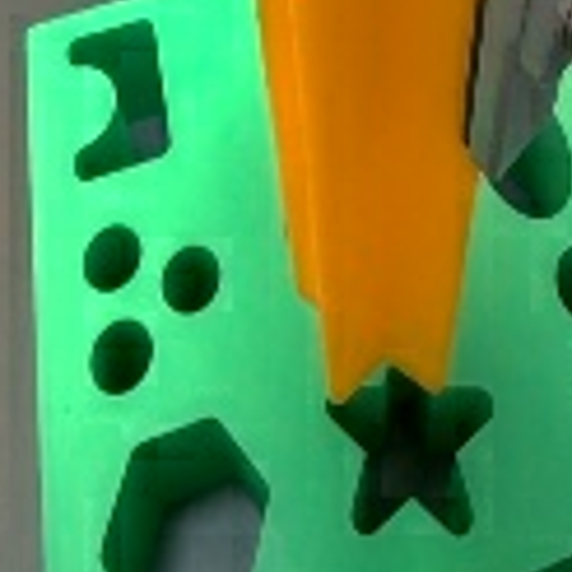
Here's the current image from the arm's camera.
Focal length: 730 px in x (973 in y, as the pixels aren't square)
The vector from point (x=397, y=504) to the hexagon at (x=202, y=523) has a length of 7.4 centimeters.
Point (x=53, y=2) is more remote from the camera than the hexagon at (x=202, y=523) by 11.7 centimeters.
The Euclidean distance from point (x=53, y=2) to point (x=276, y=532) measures 27.5 centimeters.
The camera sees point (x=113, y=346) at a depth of 27.7 centimeters.
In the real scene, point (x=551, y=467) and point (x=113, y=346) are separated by 15.7 centimeters, point to point.
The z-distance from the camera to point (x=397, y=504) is 27.9 centimeters.
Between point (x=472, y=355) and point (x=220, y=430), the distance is 8.9 centimeters.
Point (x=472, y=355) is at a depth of 25.3 centimeters.
